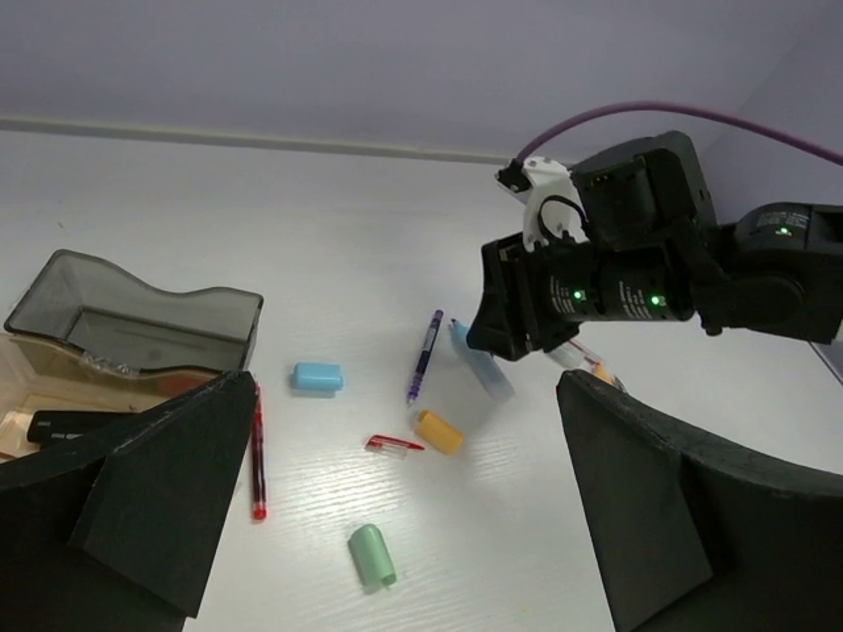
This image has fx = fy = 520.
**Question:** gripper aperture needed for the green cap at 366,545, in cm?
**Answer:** 2.6 centimetres or so.

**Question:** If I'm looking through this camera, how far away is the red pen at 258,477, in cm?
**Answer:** Maybe 39.5 centimetres.

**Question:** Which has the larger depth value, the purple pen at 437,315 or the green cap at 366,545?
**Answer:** The more distant is the purple pen.

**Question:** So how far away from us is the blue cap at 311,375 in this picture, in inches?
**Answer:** It's roughly 17.6 inches from the lens.

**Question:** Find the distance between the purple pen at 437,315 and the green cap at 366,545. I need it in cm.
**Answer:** That's roughly 24.5 centimetres.

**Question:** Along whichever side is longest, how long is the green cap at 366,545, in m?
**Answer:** Looks like 0.042 metres.

